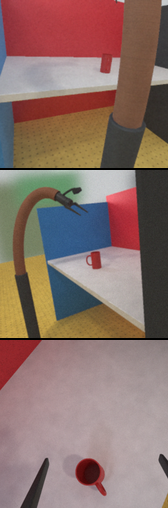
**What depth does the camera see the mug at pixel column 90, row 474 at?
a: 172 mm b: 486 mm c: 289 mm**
b: 486 mm

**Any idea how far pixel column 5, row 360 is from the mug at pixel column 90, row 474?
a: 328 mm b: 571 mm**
b: 571 mm

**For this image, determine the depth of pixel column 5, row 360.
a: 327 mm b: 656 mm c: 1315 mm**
b: 656 mm

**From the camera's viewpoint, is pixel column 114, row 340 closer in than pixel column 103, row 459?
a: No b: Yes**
a: No

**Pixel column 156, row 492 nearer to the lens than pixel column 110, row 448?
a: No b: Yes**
b: Yes

